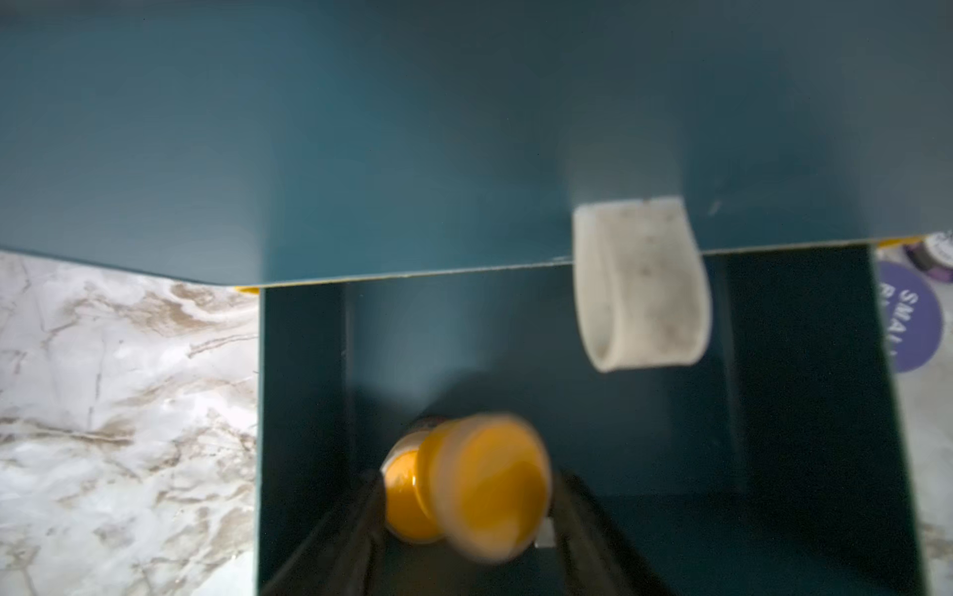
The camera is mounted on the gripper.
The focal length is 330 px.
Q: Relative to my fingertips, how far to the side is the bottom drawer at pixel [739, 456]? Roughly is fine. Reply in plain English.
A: 12 cm right.
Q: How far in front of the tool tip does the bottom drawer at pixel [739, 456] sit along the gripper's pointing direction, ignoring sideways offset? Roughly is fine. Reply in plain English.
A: 4 cm in the pointing direction.
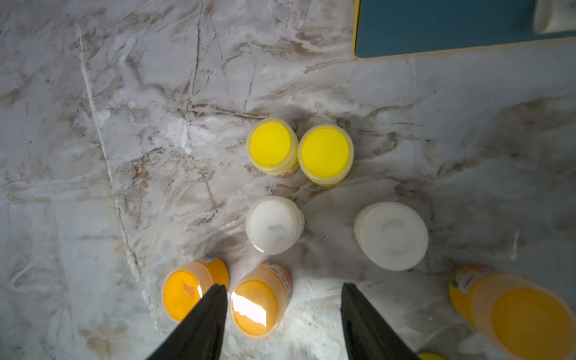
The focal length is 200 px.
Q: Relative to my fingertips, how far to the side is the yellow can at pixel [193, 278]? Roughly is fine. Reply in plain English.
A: 6 cm left.
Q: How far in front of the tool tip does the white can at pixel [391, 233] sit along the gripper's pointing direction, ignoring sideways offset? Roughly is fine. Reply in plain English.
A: 2 cm in the pointing direction.
